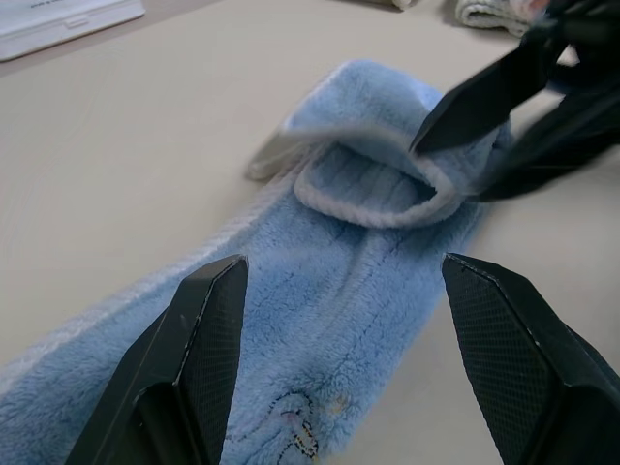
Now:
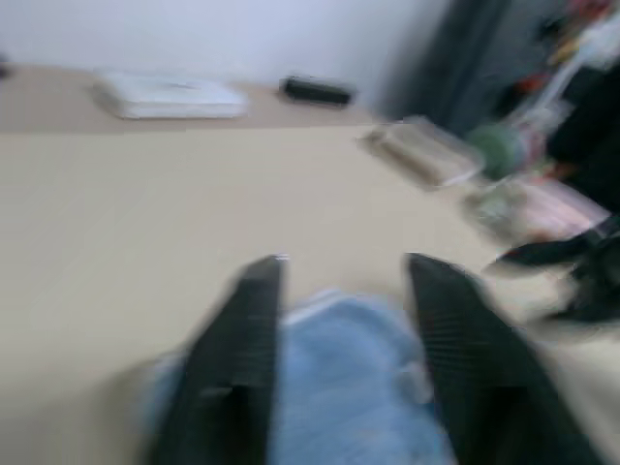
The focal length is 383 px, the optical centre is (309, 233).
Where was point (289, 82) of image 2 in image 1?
out of view
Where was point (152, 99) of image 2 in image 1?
[16, 30]
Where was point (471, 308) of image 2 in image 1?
on the gripper
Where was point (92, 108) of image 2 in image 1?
out of view
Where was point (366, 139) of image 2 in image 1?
out of view
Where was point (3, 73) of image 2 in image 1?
out of view
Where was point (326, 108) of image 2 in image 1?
out of view
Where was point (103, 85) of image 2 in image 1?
out of view
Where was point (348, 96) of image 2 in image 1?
out of view
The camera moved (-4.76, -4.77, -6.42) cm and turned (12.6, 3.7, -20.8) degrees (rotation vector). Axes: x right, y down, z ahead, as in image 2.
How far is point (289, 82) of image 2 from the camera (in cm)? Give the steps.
In image 1: out of view, so can't triangulate
Depth ≈ 74.0 cm
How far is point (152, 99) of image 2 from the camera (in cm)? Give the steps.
In image 1: (16, 30)
Lens distortion: small
Without the rotation = (16, 30) rotated by (-12.6, -3.7, 20.8) degrees = (84, 35)
Shift in x = 84 − 152 = -68 px
Pixels from centre = 84 − 309 = -225 px
Depth = (focal length × move right − pixels from centre × move ahead) / shift = (383 × (-4.76) − (-225) × (-6.42)) / (-68) = (-1823.08 − 1444.5) / (-68) = -3267.58 / (-68) = 48.1 cm
